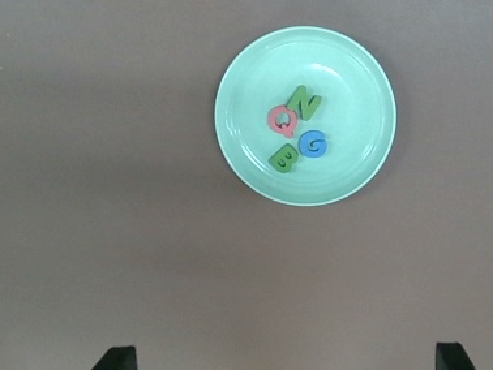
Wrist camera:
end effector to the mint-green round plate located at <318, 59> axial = 40.9cm
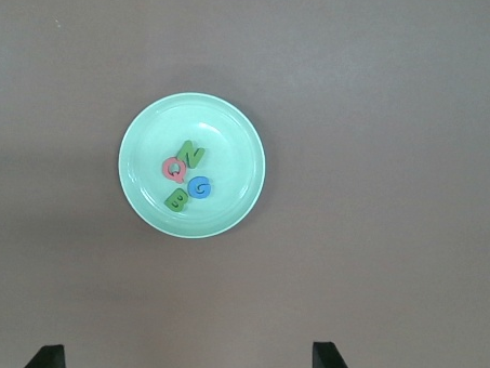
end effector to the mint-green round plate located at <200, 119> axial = 42.5cm
